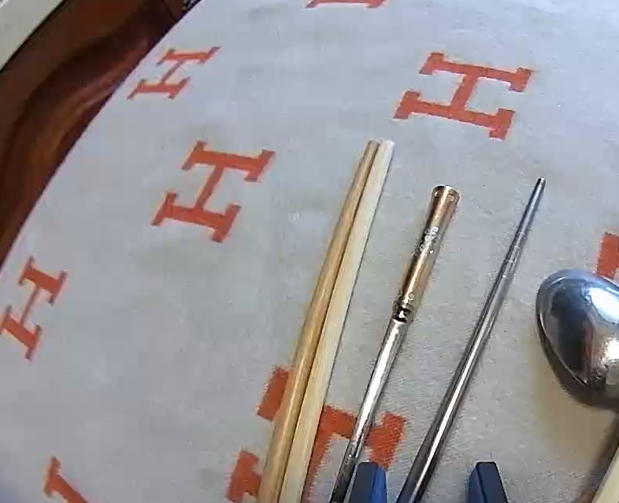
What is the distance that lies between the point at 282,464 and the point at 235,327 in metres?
0.057

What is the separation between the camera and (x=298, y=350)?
16.2 cm

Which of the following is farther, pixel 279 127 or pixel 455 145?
pixel 279 127

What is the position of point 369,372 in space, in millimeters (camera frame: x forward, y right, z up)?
(152, 19, -39)

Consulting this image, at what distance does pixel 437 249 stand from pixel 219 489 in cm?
11.4

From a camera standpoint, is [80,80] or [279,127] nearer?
[279,127]

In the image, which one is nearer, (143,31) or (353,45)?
(353,45)

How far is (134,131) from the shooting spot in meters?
0.286

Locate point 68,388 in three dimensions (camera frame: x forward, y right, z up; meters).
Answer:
(0.204, -0.118, -0.057)

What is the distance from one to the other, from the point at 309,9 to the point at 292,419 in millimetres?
257

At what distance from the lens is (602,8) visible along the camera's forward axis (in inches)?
8.43

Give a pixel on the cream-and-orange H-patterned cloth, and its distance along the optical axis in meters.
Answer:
(481, 19), 0.233 meters

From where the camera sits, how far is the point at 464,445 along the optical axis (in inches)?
5.10

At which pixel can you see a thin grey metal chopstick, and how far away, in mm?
(465, 365), 140 mm

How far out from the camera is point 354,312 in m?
0.165

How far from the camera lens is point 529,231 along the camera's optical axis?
0.158 meters

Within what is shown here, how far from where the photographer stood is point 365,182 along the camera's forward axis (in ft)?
0.634

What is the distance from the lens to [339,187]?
0.197 m
